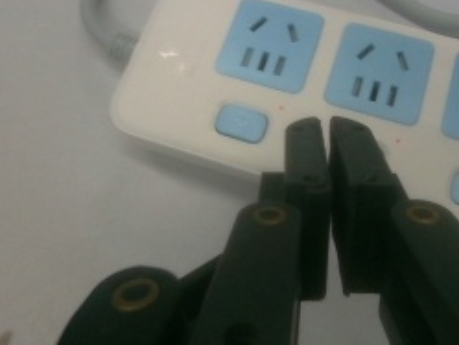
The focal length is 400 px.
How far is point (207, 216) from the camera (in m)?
0.161
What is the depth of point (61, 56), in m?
0.185
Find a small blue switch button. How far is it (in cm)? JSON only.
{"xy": [242, 122], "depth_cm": 14.1}
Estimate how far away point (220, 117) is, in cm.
14.2
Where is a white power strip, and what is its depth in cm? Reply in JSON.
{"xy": [255, 59], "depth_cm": 14.8}
